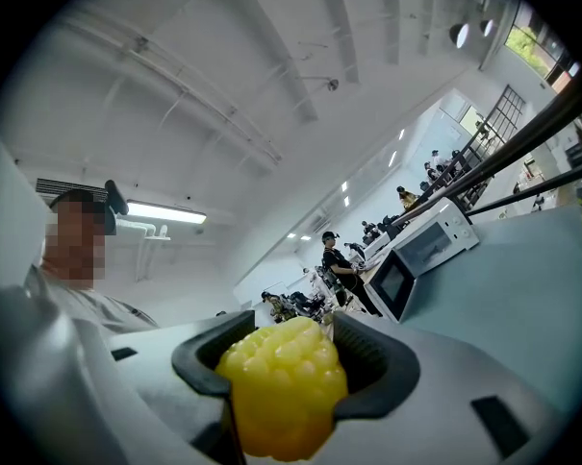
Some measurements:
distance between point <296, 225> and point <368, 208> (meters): 3.99
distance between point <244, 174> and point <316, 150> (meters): 1.48
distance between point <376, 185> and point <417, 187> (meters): 1.77
